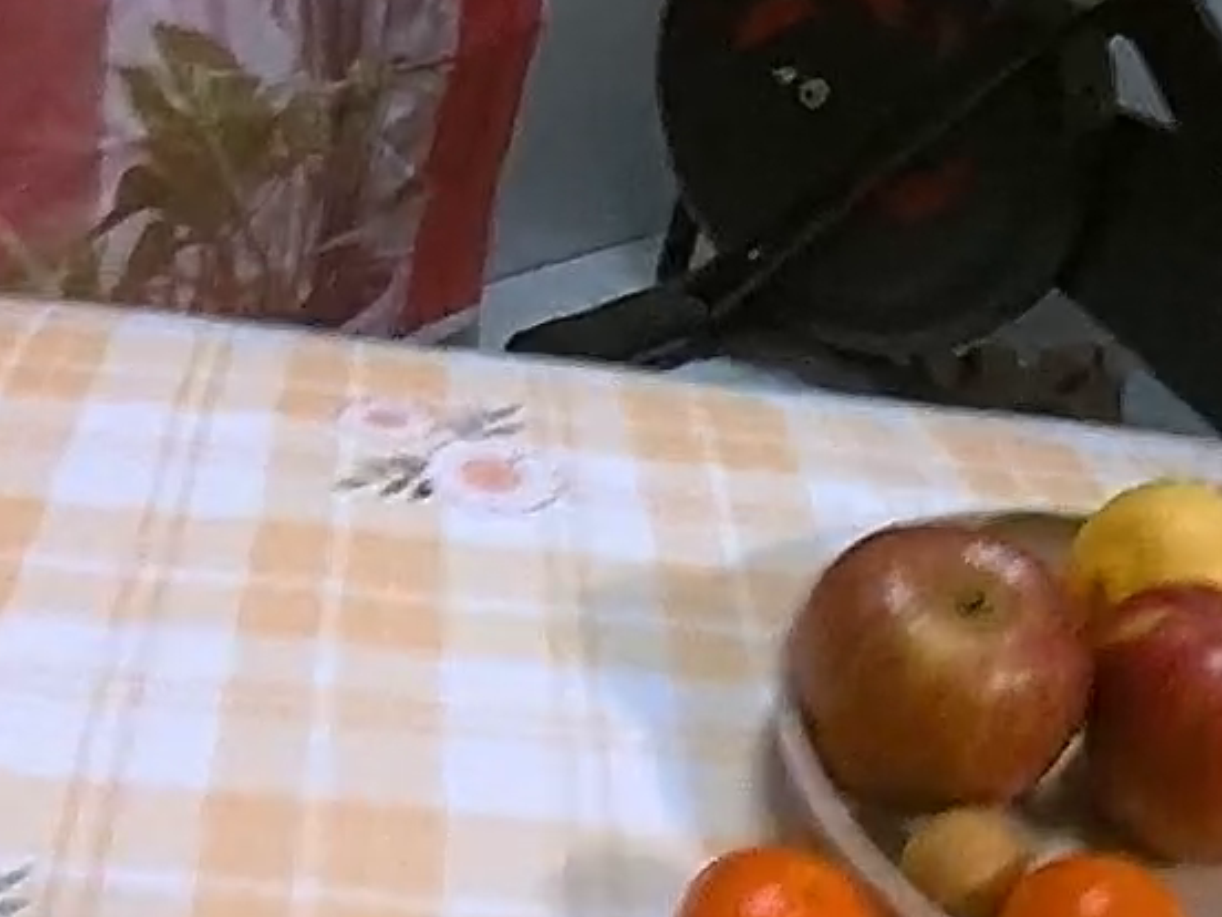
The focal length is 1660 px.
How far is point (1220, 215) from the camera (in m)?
1.23
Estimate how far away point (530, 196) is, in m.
1.64
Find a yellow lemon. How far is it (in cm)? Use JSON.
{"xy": [1172, 534], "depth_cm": 38.6}
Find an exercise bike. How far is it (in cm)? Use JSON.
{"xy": [902, 145], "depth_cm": 138.4}
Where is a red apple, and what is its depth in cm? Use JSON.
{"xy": [939, 663], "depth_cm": 32.9}
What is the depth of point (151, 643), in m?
0.38
